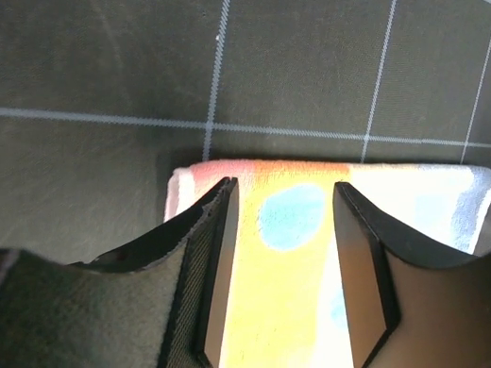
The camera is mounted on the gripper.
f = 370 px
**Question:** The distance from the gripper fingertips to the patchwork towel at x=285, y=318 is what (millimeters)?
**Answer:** About 114 mm from the patchwork towel at x=285, y=318.

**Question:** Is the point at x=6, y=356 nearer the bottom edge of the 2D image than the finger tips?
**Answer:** Yes.

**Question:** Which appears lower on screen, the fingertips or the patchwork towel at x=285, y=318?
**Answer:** In the image, the patchwork towel at x=285, y=318 appears lower than the fingertips.

